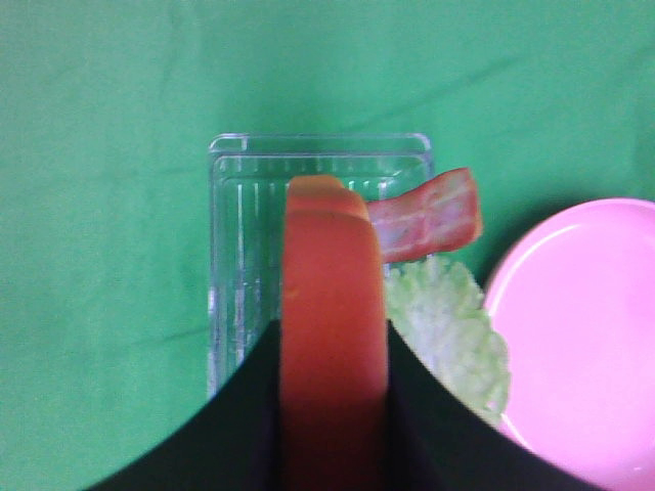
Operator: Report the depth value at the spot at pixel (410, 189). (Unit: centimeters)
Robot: 33.0 centimeters
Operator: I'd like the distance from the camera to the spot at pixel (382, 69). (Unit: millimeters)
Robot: 357 millimeters
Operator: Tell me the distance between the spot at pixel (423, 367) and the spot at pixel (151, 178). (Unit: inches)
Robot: 10.6 inches
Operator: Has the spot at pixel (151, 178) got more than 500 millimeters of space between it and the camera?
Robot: nope
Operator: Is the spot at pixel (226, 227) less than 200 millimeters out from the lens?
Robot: nope
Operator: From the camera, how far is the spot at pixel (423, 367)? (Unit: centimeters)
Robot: 9.3 centimeters
